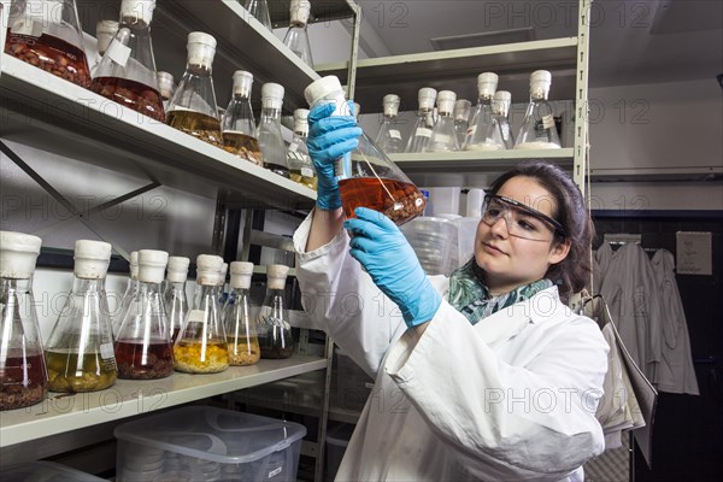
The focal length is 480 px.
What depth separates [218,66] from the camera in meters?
1.35

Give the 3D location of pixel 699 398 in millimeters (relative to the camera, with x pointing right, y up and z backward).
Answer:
(2246, -1045, -3189)

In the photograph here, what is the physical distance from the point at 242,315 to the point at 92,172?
0.53 meters

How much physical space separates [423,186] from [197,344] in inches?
47.3

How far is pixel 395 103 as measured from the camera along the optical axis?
170cm

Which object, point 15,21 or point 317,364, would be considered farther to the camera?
point 317,364

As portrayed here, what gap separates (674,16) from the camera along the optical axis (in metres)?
2.55

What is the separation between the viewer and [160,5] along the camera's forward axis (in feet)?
3.61

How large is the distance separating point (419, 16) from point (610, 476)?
2506mm

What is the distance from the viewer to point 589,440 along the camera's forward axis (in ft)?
2.47

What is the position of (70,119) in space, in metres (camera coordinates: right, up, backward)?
(-0.54, 0.22, -0.89)

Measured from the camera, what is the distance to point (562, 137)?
2.84 m

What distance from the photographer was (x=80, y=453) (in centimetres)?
118

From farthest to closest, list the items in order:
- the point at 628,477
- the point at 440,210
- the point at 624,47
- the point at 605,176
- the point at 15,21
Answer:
the point at 605,176, the point at 624,47, the point at 628,477, the point at 440,210, the point at 15,21

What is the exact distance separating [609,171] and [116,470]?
349 cm

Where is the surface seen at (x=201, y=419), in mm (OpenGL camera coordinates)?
(-428, -479, -1286)

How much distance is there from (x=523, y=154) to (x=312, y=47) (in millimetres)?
1251

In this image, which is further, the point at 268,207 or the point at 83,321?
the point at 268,207

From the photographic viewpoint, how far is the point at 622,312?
10.6ft

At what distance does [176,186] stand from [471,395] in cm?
108

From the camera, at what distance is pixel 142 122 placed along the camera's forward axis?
0.79m

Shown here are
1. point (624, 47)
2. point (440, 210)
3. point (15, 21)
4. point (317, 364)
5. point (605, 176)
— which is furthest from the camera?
point (605, 176)
